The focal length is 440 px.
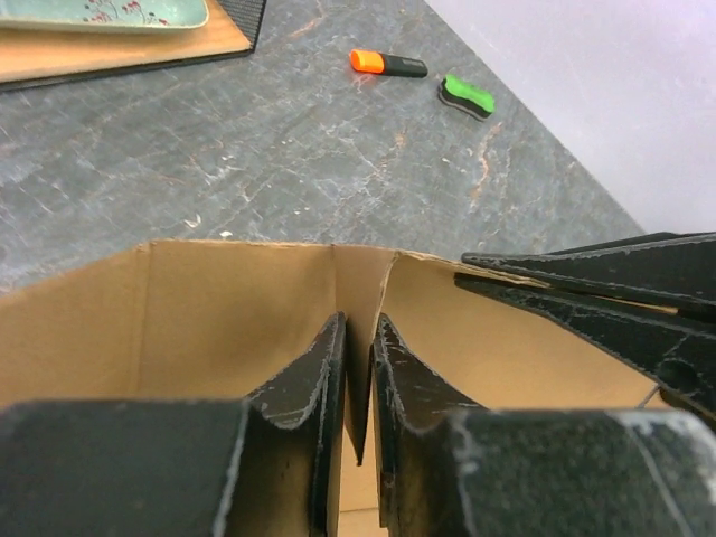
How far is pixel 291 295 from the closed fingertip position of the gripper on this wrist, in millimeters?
33

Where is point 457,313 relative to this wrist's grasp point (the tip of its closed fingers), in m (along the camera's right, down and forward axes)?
(0.040, 0.000, 0.034)

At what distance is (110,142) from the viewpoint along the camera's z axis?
1.064ft

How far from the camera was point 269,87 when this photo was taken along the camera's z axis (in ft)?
1.391

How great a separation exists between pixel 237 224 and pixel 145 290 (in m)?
0.190

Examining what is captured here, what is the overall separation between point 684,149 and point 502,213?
0.288 meters

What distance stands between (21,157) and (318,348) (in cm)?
30.2

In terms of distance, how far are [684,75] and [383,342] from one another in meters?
0.622

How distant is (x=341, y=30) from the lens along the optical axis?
1.722 ft

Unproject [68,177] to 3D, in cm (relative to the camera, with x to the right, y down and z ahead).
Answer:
(-20.4, -6.4, 29.9)

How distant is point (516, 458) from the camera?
32mm

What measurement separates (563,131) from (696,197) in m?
0.193

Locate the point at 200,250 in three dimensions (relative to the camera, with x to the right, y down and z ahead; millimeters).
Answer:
(-57, -7, 152)

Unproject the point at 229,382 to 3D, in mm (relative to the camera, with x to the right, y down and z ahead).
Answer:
(-54, 44, 174)

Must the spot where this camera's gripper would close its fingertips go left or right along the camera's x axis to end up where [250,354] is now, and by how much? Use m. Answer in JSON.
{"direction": "left", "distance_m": 0.043}

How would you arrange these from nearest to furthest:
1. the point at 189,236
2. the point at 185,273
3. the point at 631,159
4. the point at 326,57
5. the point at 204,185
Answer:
1. the point at 185,273
2. the point at 189,236
3. the point at 204,185
4. the point at 326,57
5. the point at 631,159

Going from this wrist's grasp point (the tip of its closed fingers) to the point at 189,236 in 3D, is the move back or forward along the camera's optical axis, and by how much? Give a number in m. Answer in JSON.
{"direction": "forward", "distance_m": 0.166}

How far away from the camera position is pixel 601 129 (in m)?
0.608

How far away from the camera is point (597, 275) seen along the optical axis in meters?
0.122

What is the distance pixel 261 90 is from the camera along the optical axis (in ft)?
1.370

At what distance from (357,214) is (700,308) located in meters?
0.307

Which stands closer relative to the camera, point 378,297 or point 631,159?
point 378,297

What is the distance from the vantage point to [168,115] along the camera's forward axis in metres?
0.359

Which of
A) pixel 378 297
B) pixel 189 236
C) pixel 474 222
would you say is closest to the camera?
pixel 378 297

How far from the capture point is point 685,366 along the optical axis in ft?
0.340

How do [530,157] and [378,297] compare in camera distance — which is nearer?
[378,297]
